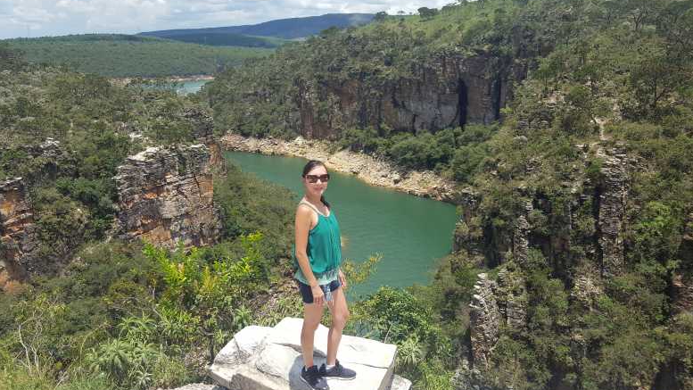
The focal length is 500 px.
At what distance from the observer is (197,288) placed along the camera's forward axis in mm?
7983

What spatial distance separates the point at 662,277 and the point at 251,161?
4430 centimetres

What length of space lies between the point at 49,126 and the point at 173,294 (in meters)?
14.8

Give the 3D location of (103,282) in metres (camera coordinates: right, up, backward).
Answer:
(-8.16, -2.93, -16.58)

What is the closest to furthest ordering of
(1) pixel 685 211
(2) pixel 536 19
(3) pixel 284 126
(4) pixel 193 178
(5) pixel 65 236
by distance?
(1) pixel 685 211
(5) pixel 65 236
(4) pixel 193 178
(2) pixel 536 19
(3) pixel 284 126

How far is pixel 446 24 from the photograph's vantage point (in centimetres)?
5965

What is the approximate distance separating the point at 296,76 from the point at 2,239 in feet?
163

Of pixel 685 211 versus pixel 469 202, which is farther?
pixel 469 202

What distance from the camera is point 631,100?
19.8 metres

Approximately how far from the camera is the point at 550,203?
16.6 m

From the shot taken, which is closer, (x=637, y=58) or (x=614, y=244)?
(x=614, y=244)

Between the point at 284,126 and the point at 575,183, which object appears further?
the point at 284,126

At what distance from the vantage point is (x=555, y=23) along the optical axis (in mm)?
40673

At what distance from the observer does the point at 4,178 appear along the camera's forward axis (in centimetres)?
1633

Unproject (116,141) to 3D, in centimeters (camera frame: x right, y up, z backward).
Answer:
(-941, 219, -2019)

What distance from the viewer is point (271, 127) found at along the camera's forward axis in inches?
2377

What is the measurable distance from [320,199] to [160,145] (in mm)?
17279

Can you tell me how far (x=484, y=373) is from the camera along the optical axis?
13939 millimetres

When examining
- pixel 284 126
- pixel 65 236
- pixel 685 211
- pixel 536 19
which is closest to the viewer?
pixel 685 211

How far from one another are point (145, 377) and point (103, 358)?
58cm

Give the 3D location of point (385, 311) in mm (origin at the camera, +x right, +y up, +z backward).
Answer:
(835, -2491, -10597)

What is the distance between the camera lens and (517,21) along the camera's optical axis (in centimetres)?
4421

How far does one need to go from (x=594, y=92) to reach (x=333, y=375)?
67.2ft
